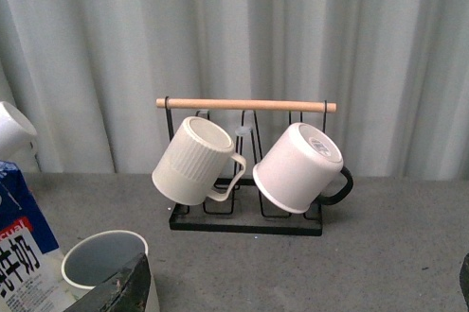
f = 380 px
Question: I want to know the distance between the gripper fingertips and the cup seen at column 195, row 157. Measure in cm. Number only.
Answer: 39.1

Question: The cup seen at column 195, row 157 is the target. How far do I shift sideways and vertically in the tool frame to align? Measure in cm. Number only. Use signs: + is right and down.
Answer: (-9.9, 14.5)

